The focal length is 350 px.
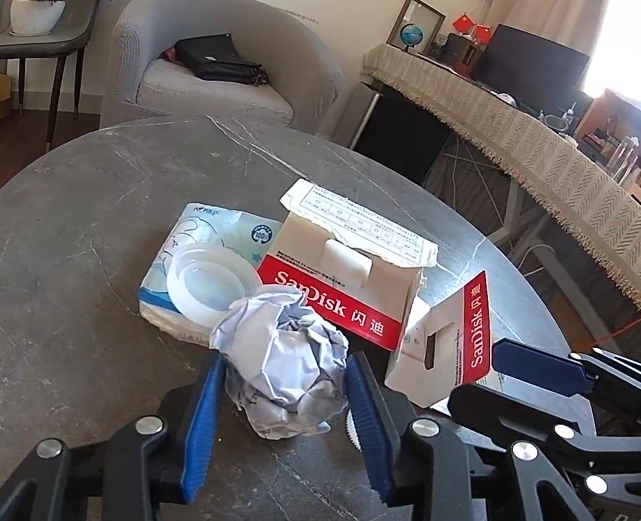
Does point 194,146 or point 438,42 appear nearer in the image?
point 194,146

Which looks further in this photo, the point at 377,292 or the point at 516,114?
the point at 516,114

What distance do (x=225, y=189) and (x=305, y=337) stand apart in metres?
0.152

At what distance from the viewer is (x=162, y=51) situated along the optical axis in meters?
1.026

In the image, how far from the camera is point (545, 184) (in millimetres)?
761

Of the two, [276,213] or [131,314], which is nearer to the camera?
[131,314]

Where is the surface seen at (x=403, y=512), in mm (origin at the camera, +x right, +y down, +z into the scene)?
(37, 102, 113)

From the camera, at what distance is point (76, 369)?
102 millimetres

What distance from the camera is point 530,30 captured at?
3.750ft

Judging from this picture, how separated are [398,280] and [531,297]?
0.242 m

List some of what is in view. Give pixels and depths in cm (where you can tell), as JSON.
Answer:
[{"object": "round grey stone table", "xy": [61, 259], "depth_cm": 13.2}, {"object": "clear plastic lid", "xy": [212, 287]}, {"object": "tissue pack", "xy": [197, 230], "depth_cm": 15.9}, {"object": "crumpled paper ball", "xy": [283, 359], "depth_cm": 10.8}, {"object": "torn red-and-white SanDisk box", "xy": [345, 276], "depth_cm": 17.3}]

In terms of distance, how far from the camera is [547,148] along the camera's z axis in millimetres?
751

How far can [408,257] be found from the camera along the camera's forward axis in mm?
151

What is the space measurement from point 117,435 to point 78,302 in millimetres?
84

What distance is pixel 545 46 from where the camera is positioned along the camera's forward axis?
42.32 inches

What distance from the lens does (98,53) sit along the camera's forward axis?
3.546ft

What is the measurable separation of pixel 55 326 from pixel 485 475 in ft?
0.506

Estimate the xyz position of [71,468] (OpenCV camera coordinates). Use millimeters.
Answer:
(-56, 48, 54)
